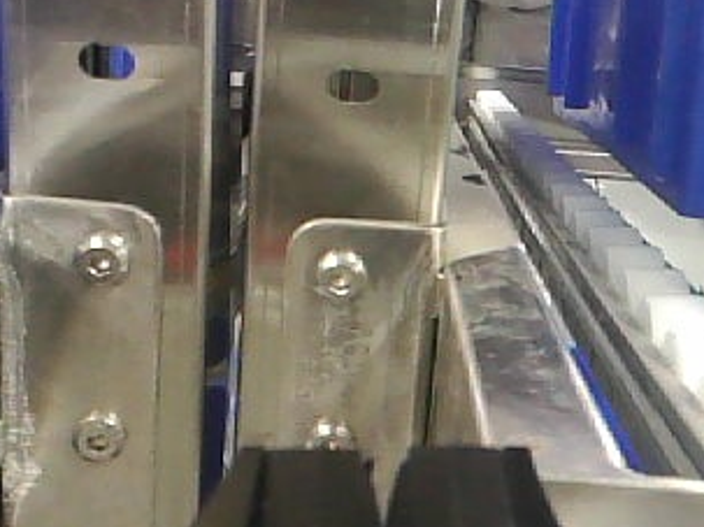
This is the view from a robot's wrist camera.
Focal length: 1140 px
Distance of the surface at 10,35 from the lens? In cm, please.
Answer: 27.1 cm.
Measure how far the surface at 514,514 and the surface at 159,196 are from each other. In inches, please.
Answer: 7.7 in.
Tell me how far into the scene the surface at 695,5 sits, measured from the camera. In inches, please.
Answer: 20.7 in.
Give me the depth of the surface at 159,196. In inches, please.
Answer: 11.0 in.
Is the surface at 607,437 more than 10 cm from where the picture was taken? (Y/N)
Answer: Y.
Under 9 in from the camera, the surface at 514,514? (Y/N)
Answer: Y.
